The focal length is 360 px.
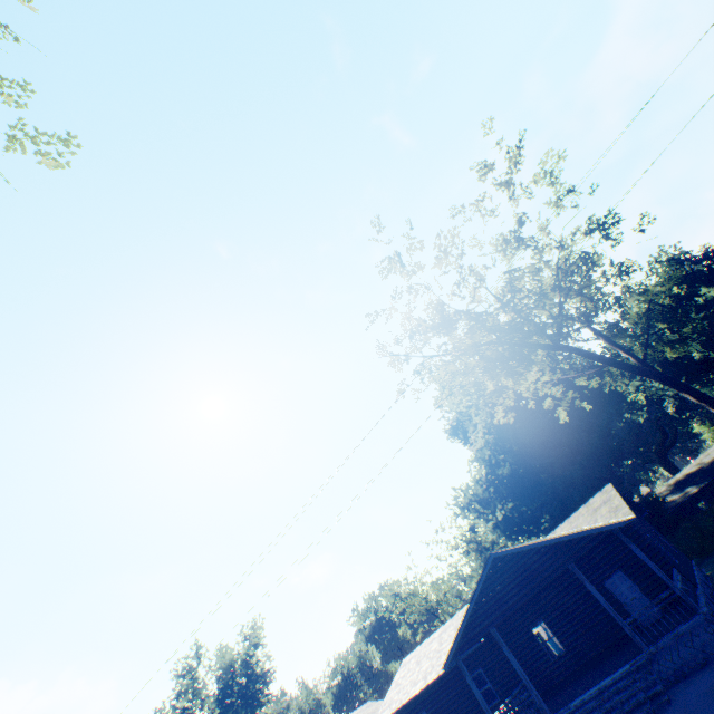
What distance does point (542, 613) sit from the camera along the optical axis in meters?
20.0

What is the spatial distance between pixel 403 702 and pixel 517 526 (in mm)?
24689

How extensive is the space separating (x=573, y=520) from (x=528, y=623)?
7.06 meters

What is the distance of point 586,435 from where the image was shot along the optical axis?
41.9 m

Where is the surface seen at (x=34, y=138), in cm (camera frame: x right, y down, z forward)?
(-545, -368, 602)

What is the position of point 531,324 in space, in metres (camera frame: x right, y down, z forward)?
(8.43, -1.59, 17.23)

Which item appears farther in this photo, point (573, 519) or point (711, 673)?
point (573, 519)

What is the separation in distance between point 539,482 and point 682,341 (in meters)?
22.6

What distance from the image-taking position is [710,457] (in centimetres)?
4138

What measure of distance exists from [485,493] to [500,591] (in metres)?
22.5

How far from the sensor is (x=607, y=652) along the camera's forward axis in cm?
1792

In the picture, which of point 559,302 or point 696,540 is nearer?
point 559,302

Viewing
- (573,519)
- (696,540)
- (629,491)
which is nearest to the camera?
(573,519)

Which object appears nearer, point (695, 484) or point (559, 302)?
point (559, 302)

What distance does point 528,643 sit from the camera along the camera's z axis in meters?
20.1

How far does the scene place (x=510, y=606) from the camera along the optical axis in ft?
55.4

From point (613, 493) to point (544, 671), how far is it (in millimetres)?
10550

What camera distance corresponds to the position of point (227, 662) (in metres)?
71.8

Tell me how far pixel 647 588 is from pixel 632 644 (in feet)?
8.99

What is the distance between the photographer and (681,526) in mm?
31938

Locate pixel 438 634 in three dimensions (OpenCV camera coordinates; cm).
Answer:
(618, 2091, 2692)

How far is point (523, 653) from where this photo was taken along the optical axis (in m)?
20.1

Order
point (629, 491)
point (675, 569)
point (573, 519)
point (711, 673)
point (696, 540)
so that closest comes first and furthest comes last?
point (711, 673)
point (675, 569)
point (573, 519)
point (696, 540)
point (629, 491)
